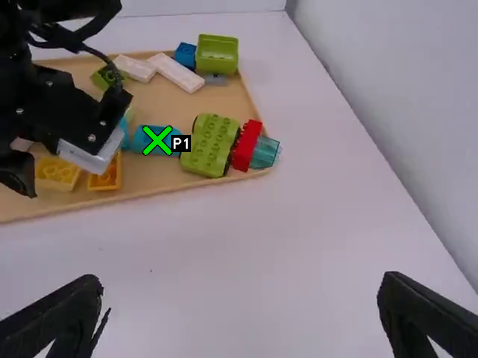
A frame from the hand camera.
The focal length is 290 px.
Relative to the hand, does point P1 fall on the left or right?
left
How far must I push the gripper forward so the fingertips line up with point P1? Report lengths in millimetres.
approx. 283 millimeters
